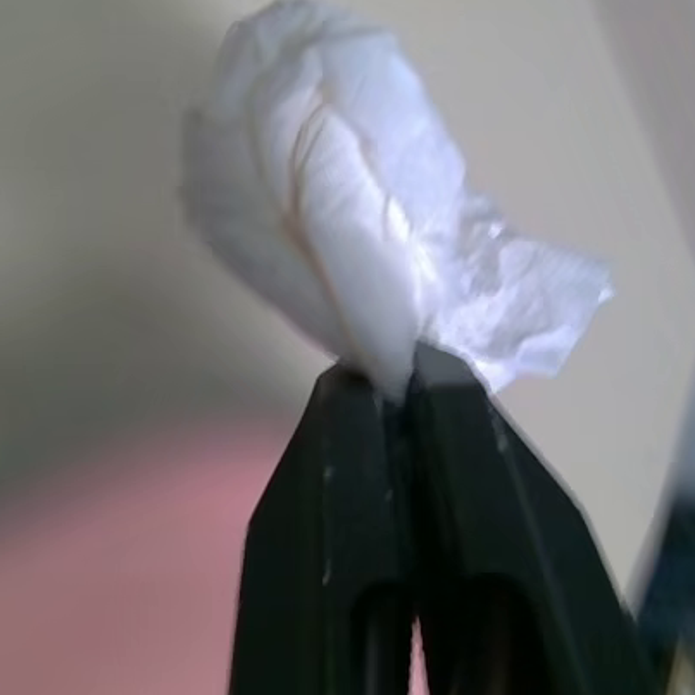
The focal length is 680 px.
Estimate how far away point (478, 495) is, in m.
0.064
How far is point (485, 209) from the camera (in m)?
0.106
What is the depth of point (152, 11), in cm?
17.5
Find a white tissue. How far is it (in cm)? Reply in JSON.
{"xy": [325, 185], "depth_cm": 7.8}
